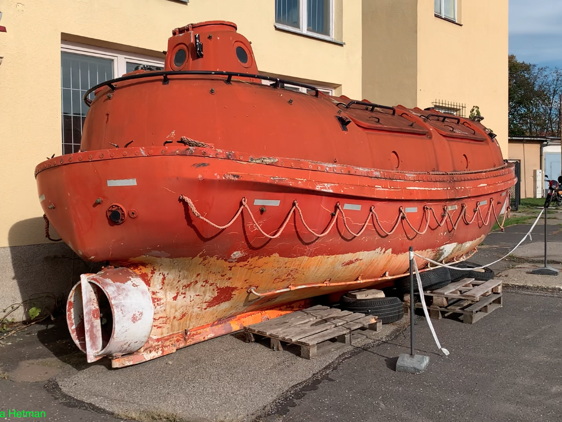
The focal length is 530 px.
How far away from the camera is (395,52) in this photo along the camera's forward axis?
12676 mm

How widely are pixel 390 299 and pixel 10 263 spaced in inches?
153

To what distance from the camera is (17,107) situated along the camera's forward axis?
5.37 m

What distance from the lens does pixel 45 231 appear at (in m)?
4.92

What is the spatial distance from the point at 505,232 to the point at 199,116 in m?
10.8

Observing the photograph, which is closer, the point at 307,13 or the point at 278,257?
the point at 278,257

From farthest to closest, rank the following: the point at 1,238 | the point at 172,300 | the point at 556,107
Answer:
the point at 556,107 → the point at 1,238 → the point at 172,300

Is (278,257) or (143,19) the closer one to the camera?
(278,257)

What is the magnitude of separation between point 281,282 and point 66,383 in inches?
74.1

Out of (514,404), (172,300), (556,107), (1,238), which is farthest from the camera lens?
(556,107)

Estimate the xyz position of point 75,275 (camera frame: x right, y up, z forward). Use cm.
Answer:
(-229, -72, 581)

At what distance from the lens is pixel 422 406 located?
3389 mm

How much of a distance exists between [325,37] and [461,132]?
3361 mm

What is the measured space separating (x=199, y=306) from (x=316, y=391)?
1.21 meters

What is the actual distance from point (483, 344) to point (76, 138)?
15.9 feet

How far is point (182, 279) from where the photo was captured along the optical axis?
13.5ft

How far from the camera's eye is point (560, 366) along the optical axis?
4109mm

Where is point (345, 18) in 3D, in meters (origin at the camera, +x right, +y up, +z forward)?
(1.13, 3.36, 9.26)

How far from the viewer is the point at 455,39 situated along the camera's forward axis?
13.3 metres

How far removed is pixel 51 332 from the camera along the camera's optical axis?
16.9 ft

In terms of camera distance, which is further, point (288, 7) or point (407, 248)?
point (288, 7)

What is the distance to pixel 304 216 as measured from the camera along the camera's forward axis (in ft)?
14.1

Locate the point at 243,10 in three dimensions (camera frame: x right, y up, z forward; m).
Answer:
(-0.55, 2.92, 7.68)
